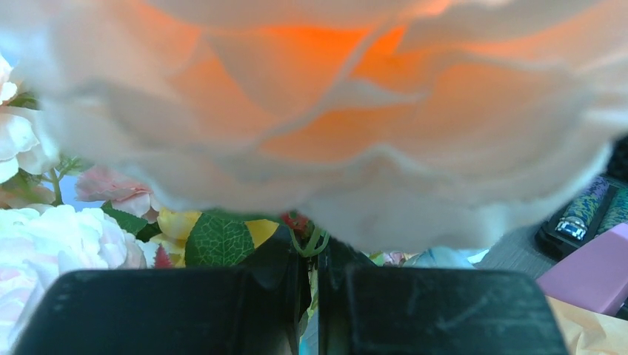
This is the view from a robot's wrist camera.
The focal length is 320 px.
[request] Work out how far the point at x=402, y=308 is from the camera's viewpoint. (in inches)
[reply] 1.3
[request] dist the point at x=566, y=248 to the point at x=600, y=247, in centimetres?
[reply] 17.9
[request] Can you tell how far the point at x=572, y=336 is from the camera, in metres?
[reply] 0.417
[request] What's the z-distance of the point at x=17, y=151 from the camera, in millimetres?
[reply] 131
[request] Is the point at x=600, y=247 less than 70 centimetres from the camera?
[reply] Yep.
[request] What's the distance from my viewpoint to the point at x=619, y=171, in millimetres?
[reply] 608
